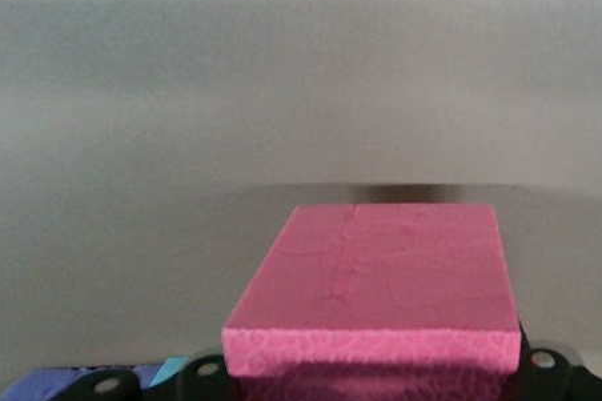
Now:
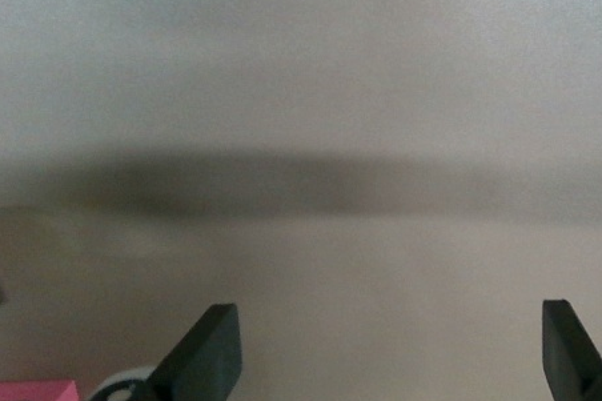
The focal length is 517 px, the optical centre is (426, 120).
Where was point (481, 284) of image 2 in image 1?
out of view
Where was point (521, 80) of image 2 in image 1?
out of view
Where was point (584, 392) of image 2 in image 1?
on the gripper
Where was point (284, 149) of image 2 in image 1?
out of view
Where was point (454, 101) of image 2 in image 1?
out of view
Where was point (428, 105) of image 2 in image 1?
out of view
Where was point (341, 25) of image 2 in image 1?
out of view
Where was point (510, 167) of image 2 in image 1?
out of view
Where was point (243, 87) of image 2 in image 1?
out of view
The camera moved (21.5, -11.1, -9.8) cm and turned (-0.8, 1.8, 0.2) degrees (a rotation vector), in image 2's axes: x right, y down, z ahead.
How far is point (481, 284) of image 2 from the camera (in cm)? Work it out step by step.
Same point in image 1: out of view, so can't triangulate
Depth by eye: about 27.6 cm
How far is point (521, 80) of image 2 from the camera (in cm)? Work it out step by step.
Same point in image 1: out of view, so can't triangulate
Depth by eye: about 24.6 cm
